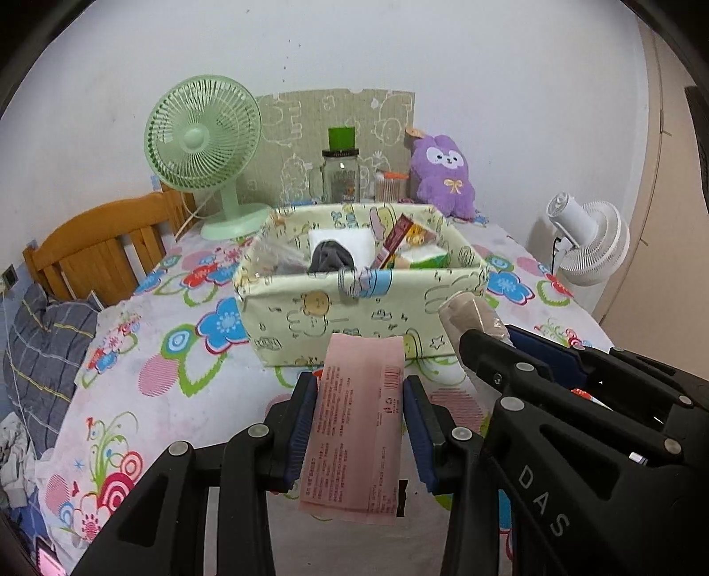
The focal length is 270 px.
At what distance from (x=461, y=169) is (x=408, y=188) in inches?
6.14

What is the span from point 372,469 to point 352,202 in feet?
1.640

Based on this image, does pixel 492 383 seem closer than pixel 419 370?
Yes

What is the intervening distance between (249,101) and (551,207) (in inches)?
30.62

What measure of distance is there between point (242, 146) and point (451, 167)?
0.421m

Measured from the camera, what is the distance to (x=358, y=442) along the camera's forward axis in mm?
101

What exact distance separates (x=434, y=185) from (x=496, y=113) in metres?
0.333

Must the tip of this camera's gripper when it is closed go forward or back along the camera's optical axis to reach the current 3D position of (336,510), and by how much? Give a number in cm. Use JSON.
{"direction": "back", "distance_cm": 4.7}

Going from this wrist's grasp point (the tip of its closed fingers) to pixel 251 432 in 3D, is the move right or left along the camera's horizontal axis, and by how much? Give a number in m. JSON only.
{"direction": "left", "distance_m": 0.033}

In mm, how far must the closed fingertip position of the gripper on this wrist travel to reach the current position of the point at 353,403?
18

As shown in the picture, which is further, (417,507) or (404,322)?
(404,322)

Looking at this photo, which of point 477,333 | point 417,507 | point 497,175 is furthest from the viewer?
point 497,175

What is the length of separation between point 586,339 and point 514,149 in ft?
1.981

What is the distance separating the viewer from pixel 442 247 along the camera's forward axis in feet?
0.889

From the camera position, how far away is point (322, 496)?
8.7 cm

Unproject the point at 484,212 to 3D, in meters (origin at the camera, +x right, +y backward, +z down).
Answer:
(0.372, -0.702, -0.286)

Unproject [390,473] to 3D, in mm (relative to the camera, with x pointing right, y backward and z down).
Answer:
(13, -92, 64)

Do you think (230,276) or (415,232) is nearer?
(415,232)

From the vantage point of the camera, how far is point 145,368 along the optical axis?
233mm

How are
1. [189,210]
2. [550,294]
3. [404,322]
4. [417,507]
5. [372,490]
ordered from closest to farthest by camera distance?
[372,490], [417,507], [404,322], [550,294], [189,210]

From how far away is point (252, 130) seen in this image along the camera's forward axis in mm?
352

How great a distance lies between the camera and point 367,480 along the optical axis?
0.298 feet

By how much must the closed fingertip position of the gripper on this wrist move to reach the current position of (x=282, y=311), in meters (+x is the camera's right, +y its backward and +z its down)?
(-0.054, -0.062, -0.034)

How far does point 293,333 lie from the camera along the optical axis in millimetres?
207

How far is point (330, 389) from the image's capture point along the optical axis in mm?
118

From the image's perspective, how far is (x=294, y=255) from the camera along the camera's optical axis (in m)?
0.240

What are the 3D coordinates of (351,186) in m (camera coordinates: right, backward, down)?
(-0.012, -0.492, -0.239)
